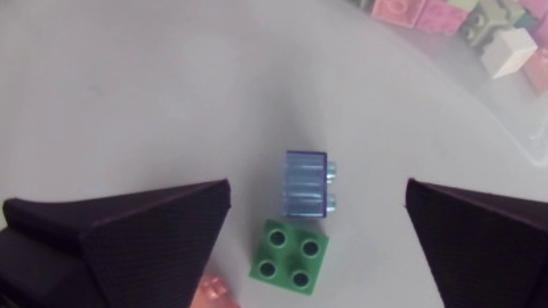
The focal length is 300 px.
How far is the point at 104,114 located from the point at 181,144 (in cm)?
6.8

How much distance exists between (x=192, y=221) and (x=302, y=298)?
0.325 feet

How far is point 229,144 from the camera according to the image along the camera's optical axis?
178 millimetres

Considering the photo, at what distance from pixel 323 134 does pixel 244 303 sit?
108mm

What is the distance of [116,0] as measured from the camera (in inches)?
8.72

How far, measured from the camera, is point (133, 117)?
188 mm

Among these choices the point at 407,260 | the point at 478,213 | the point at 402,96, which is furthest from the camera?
the point at 402,96

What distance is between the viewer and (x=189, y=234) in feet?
0.263

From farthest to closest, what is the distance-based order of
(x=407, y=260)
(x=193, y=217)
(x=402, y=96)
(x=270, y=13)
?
(x=270, y=13) > (x=402, y=96) > (x=407, y=260) > (x=193, y=217)

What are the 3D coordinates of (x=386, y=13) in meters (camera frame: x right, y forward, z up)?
(0.075, 0.180, 0.095)

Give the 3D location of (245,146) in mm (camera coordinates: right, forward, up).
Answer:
(-17, 176, 4)

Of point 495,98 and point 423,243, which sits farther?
point 495,98

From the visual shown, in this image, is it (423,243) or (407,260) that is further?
(407,260)

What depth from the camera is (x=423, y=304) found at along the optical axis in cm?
14.2

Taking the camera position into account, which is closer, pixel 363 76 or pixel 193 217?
pixel 193 217

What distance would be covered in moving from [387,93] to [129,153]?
0.170 metres

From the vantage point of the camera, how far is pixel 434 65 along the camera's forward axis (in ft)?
0.590

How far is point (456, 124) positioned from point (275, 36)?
135 millimetres

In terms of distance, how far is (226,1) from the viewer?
0.208 metres

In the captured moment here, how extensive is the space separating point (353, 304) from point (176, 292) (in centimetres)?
11.1

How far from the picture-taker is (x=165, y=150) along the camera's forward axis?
0.180 meters

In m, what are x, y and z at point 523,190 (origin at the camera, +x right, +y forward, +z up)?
(0.163, 0.151, -0.032)

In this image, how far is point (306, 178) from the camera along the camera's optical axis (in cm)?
13.9
